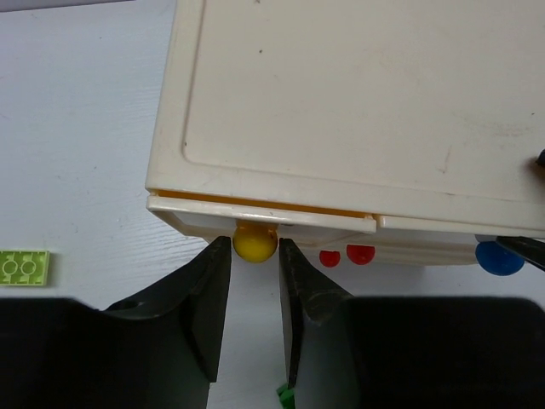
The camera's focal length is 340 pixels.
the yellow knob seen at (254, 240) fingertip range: 1 cm
